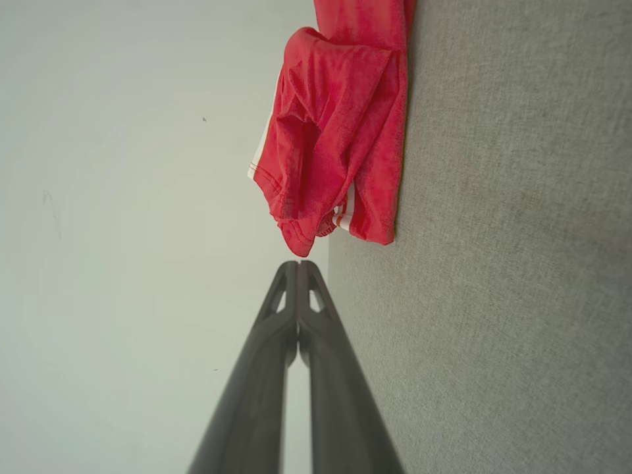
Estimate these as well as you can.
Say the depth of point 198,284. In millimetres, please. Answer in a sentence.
Point 198,284 sits 646 millimetres from the camera.

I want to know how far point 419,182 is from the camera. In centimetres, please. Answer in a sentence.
From the viewpoint of this photo, point 419,182 is 23.4 centimetres away.

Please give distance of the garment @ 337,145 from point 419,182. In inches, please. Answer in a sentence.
The distance from the garment @ 337,145 to point 419,182 is 2.6 inches.

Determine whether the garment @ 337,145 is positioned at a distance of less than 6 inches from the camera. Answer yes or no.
no

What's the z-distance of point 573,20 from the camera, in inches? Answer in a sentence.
The depth of point 573,20 is 4.6 inches.

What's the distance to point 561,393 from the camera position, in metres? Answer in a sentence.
Looking through the camera, point 561,393 is about 0.135 metres away.

